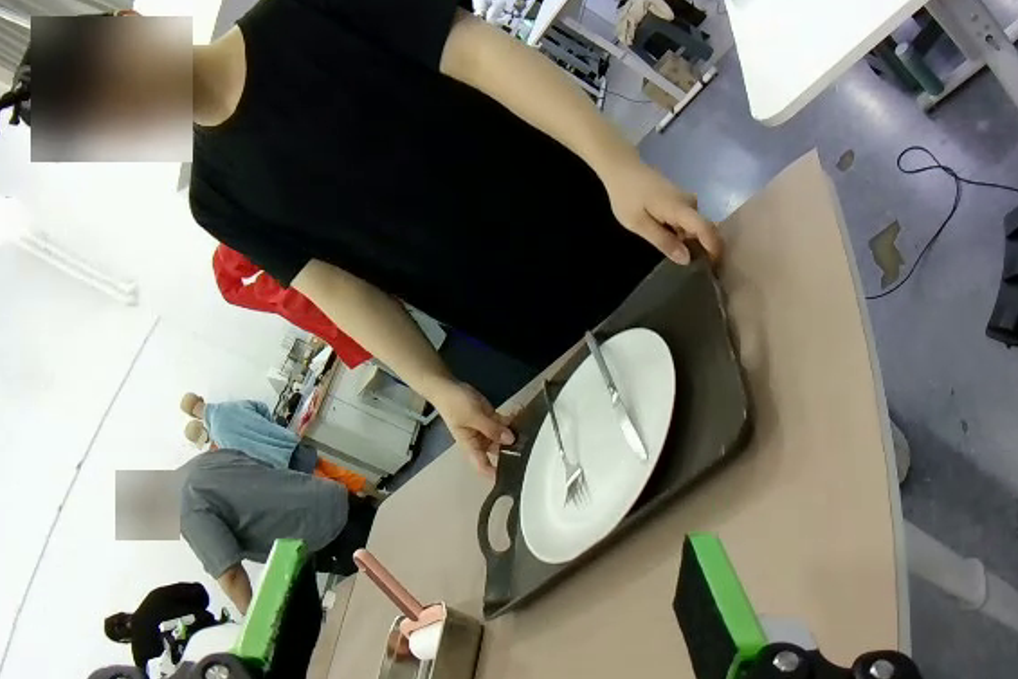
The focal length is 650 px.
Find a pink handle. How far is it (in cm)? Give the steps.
Pixel: (363, 559)
Edges: (356, 551), (419, 616)
Apparent size = √((419 - 356)² + (616 - 551)²) = 91 px
True size ≈ 10.9 cm
Depth = focal length · true size / apparent size = 650 · 10.9 / 91 = 77.9 cm
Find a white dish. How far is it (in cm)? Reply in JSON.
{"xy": [559, 528], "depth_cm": 64.8}
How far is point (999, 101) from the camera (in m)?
1.280
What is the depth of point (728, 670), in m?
0.100
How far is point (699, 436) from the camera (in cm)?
53.4
